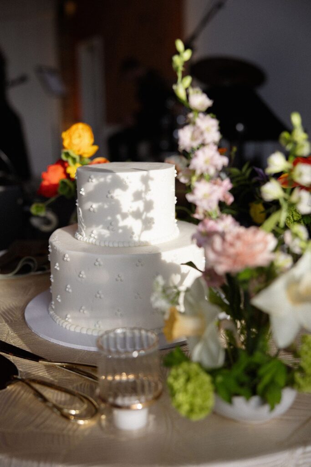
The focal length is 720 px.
**Question:** What would you say the width of the two-tier white wedding cake @ (119, 248) is? Measure in mm.
**Answer:** 224

**Question:** Grasp planning: width of the ribbed glass votive holder @ (129, 374)? Measure in mm.
**Answer:** 72

**Question:** longest dimension the ribbed glass votive holder @ (129, 374)
Measure in mm.
**Answer:** 118

**Question:** How far off is the ribbed glass votive holder @ (129, 374) from the flower arrangement @ (67, 166)? Measure in mm.
**Answer:** 577

**Question:** What is the longest measurement of the pink carnation @ (239, 250)? Measure in mm.
**Answer:** 75

**Question:** If you measured straight from the white candle @ (130, 418) to the two-tier white wedding cake @ (119, 248) with a ruler, what would you get? Measure in mm.
**Answer:** 341

